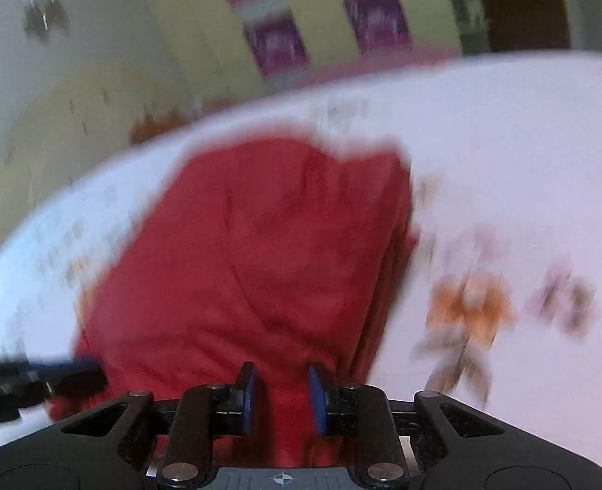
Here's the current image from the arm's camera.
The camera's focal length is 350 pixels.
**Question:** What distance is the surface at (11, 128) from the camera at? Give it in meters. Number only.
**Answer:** 1.132

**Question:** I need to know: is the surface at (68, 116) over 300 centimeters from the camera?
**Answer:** No.

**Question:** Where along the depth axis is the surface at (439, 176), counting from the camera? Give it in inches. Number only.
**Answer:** 13.0

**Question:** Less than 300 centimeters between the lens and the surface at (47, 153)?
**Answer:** Yes.

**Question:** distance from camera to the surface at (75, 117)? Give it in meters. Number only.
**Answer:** 1.435

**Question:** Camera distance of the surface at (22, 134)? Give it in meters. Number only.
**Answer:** 1.149

